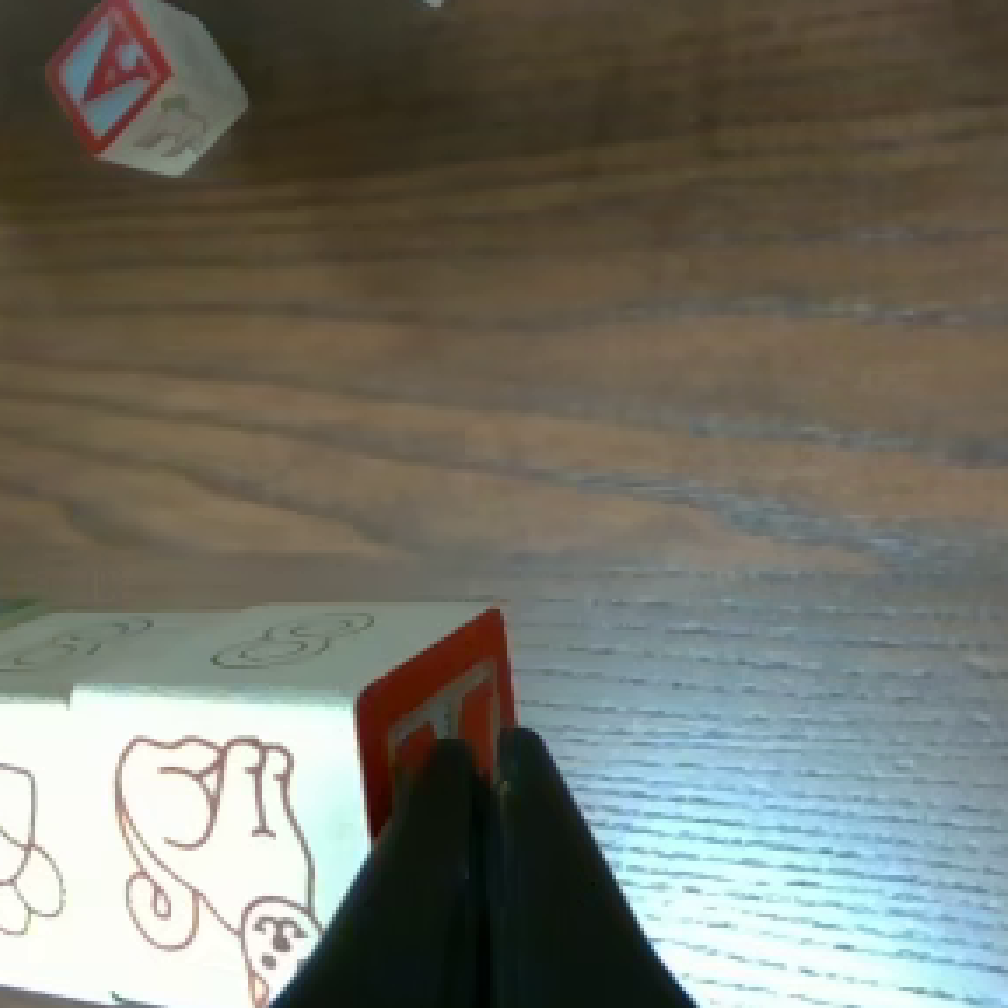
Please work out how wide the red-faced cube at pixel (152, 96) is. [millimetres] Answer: Looks like 40 mm.
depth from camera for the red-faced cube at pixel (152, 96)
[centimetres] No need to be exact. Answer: Somewhere near 26 cm.
